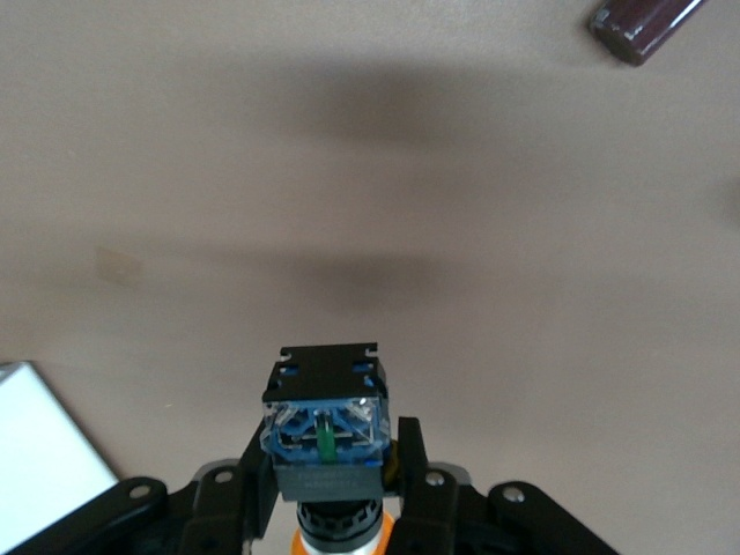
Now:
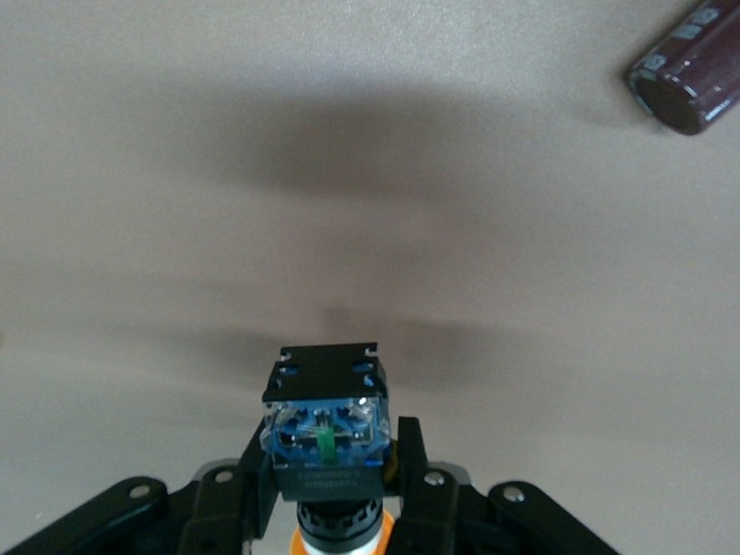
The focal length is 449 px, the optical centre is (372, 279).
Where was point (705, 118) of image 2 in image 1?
[641, 54]
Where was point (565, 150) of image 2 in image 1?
[547, 87]
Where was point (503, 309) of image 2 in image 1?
[509, 215]
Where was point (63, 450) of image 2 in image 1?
[185, 349]
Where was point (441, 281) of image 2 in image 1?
[459, 197]
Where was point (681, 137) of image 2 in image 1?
[632, 68]
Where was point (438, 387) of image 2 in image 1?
[463, 282]
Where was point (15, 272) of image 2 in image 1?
[150, 213]
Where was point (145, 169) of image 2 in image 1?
[239, 129]
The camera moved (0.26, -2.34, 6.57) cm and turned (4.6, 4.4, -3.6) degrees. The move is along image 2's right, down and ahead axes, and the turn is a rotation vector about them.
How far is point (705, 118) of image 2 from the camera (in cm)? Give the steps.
In image 1: (641, 54)
Lens distortion: small
Corrected for the turn = (641, 54) rotated by (-4.6, -4.4, 3.6) degrees = (599, 120)
Parallax in x = 599 - 705 = -106 px
Pixels from centre = 599 - 372 = 227 px
Depth = (focal length * move right - pixels from centre * move ahead) / parallax = (449 * 0.26 - 227 * 6.57) / (-106) = (116.74 - 1491.39) / (-106) = -1374.65 / (-106) = 13.0 cm
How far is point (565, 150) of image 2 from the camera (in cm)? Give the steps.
In image 1: (547, 87)
Lens distortion: small
Corrected for the turn = (547, 87) rotated by (-4.6, -4.4, 3.6) degrees = (514, 142)
Parallax in x = 514 - 565 = -51 px
Pixels from centre = 514 - 372 = 142 px
Depth = (focal length * move right - pixels from centre * move ahead) / parallax = (449 * 0.26 - 142 * 6.57) / (-51) = (116.74 - 932.94) / (-51) = -816.2 / (-51) = 16.0 cm
